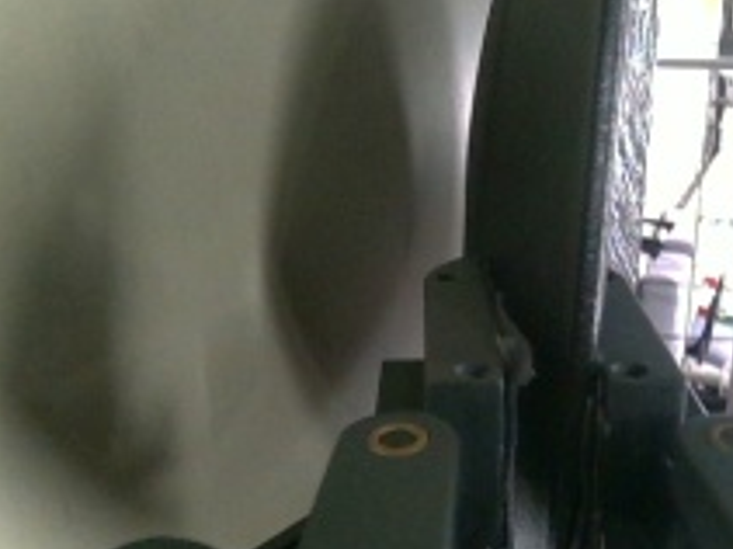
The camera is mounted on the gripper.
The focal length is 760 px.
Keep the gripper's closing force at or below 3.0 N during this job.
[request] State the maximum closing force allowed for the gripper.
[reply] The maximum closing force allowed is 3.0 N.
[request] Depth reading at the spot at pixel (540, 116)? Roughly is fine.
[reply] 9 centimeters
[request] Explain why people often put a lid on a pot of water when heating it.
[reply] A lid traps heat and steam, so the water boils sooner and uses less energy.
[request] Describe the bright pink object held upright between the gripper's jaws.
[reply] The object between the jaws is not bright pink; it looks very dark, almost black.
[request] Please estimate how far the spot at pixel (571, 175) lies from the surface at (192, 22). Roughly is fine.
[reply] 6 centimeters
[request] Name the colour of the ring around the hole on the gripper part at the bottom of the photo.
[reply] Gold or brass
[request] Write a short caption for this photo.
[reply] A robot gripper holds an upright object beside a pale surface with soft shadows.
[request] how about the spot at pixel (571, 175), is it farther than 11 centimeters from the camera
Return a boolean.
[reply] False
